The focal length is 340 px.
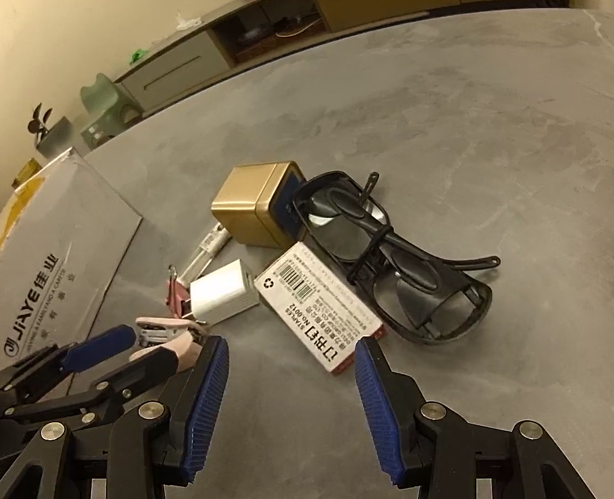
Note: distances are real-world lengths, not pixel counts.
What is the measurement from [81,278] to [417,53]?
443 millimetres

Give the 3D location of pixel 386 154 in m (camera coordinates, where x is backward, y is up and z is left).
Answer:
(-0.263, 0.076, -0.064)

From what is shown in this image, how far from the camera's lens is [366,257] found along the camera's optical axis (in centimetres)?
19.2

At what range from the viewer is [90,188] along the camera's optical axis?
0.297m

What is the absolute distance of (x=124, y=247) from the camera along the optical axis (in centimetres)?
33.9

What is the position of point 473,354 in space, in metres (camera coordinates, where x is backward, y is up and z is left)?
(-0.154, -0.053, -0.085)

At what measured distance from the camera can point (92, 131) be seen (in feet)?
5.554

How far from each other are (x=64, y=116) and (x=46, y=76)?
1.187 feet

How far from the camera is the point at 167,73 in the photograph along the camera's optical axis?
1453 millimetres

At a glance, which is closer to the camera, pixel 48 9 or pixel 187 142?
pixel 187 142

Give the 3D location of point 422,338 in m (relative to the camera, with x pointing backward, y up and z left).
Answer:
(-0.155, -0.042, -0.056)

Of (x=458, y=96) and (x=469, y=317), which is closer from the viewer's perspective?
(x=469, y=317)

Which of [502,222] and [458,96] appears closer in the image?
[502,222]

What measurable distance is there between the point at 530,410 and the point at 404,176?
0.177 meters

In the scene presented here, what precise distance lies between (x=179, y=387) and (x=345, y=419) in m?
0.106

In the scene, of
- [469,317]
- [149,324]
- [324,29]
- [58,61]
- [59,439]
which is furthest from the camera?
[58,61]

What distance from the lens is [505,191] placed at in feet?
0.651

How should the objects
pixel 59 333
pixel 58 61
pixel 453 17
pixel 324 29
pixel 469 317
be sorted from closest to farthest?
pixel 469 317, pixel 59 333, pixel 453 17, pixel 324 29, pixel 58 61

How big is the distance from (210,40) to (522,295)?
159.7 cm

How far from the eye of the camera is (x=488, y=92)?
258 mm

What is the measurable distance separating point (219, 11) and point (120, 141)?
1171mm

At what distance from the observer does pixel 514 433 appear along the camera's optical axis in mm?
65

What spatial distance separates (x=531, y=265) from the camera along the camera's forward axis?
165 mm
